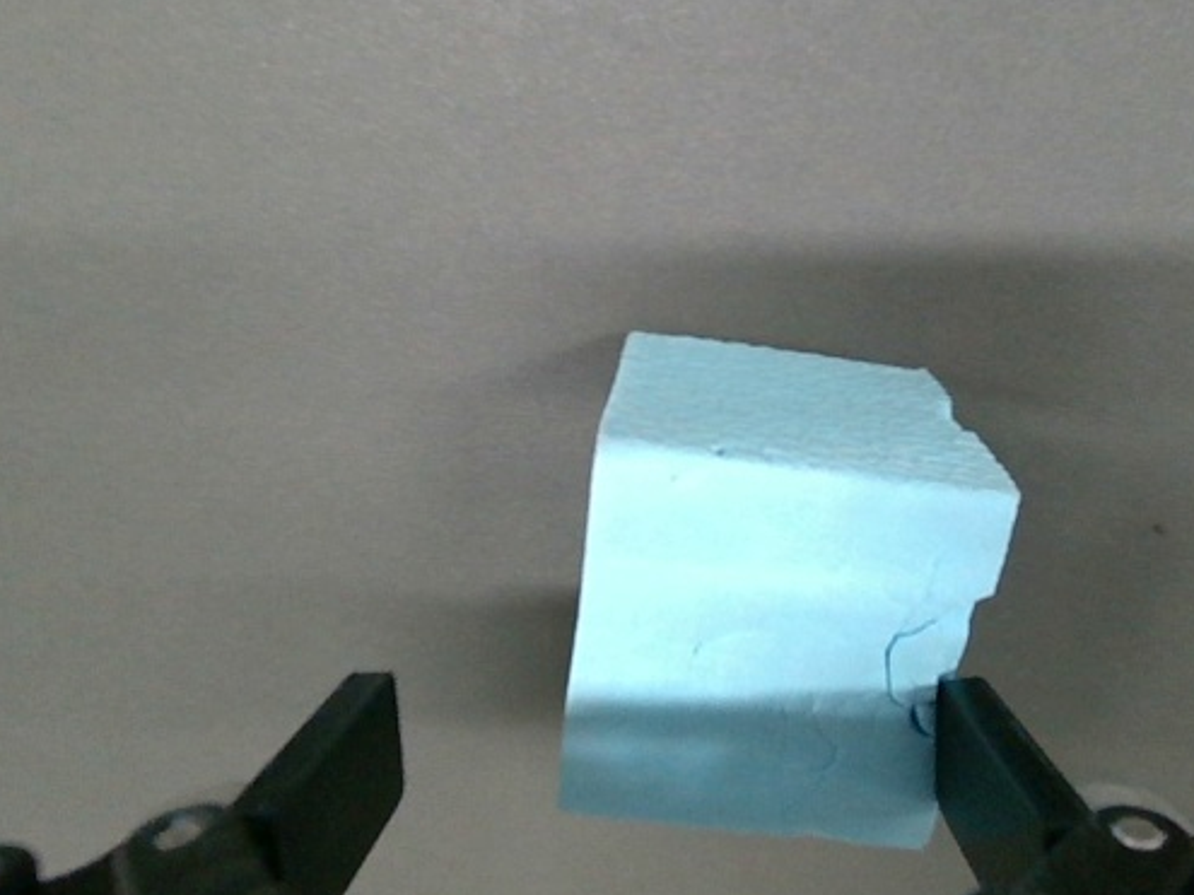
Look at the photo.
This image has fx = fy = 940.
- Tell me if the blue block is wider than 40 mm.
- Yes
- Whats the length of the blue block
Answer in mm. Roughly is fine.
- 79 mm
